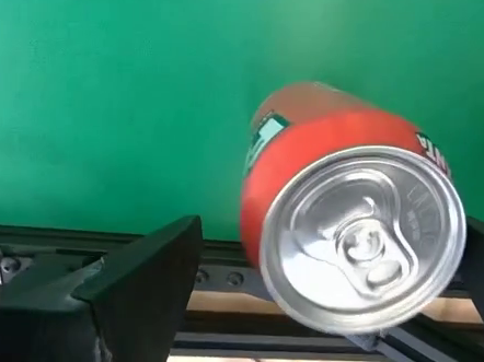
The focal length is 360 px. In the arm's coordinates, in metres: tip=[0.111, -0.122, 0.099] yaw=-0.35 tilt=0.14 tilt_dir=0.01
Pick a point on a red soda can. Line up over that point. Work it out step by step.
Red soda can: at (353, 231)
Going straight down, the gripper lands at: (328, 230)
Offset right in the picture ≈ 0.002 m
Offset up in the picture ≈ 0.008 m
Picture right, in the arm's axes = (cos(yaw), sin(yaw)) = (cos(-0.35), sin(-0.35)) = (0.939, -0.343)
Picture up, in the arm's axes = (-sin(yaw), cos(yaw)) = (0.343, 0.939)
Move = offset right * picture right + offset up * picture up = 0.002 * (0.939, -0.343) + 0.008 * (0.343, 0.939) = (0.005, 0.007) m
Goal = tip + move = (0.111, -0.122) + (0.005, 0.007) = (0.116, -0.115) m
Length of the move = sqrt(0.005^2 + 0.007^2) = 0.009 m
Already lined up (within 0.02 m)? 0.009 < 0.02, so yes
